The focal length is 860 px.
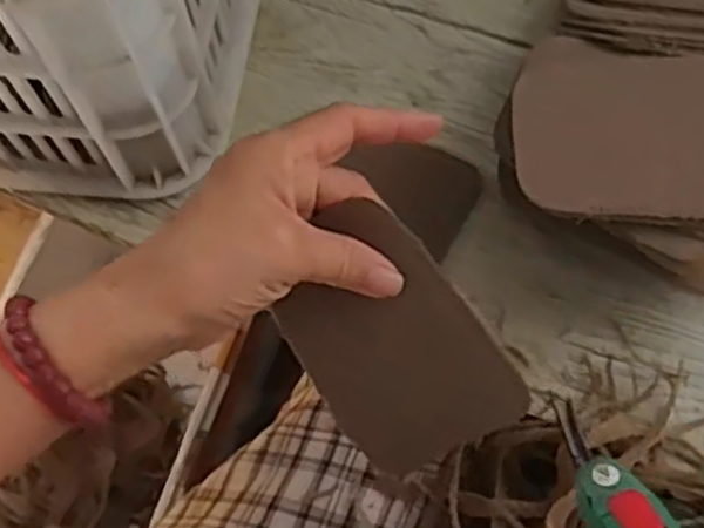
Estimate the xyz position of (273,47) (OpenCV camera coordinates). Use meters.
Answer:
(-0.049, -0.137, 0.541)

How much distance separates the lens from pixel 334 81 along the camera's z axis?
20.84 inches

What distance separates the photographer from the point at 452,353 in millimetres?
361

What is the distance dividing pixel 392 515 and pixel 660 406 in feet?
0.490

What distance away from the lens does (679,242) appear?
0.392 m

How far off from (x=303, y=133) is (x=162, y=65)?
0.112 meters

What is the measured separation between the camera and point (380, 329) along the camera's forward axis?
0.368 metres

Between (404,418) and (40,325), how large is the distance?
6.18 inches

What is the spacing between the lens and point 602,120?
15.99 inches

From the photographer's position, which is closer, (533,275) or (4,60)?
(4,60)

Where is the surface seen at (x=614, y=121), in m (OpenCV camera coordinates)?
(0.125, -0.068, 0.405)

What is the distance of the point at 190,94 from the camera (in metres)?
0.453

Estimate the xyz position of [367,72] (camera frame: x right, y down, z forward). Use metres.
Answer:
(0.010, -0.120, 0.533)

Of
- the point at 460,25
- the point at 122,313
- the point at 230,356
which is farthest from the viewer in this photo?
the point at 230,356

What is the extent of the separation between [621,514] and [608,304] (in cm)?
17.4

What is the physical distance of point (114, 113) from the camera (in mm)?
428

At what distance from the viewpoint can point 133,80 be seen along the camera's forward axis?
40.6 cm

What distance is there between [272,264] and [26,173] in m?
0.247

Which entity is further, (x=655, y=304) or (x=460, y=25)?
(x=460, y=25)

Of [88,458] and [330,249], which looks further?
[88,458]

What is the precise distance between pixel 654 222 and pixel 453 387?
0.122 metres

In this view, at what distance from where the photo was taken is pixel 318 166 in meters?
0.359

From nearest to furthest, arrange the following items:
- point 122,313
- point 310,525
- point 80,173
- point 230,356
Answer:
point 122,313 → point 310,525 → point 80,173 → point 230,356
